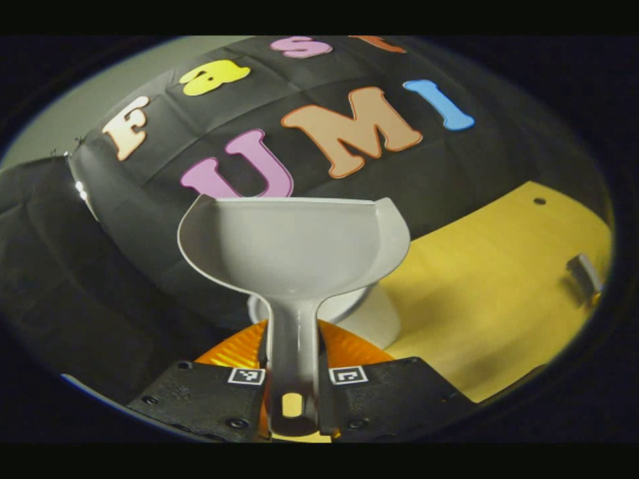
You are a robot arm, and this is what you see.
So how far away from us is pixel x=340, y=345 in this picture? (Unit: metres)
0.096 metres

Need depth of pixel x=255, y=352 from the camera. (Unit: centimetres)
8.4 centimetres

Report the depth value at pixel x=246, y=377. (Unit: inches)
2.3 inches

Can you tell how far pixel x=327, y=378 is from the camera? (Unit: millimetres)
64 millimetres

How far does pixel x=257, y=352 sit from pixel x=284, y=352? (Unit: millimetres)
17 millimetres

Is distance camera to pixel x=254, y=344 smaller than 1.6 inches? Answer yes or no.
No

